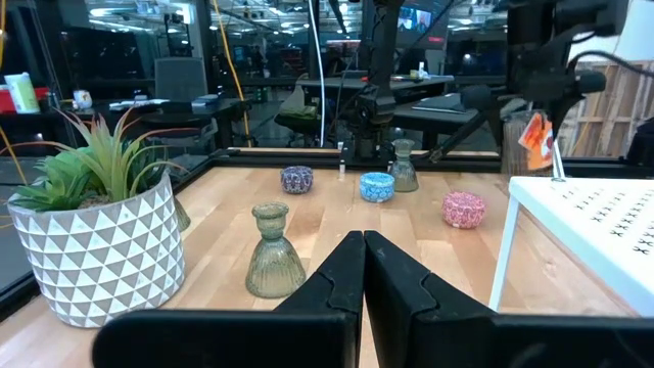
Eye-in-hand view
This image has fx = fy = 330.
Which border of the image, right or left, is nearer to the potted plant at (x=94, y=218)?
left
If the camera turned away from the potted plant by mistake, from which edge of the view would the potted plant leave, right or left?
left
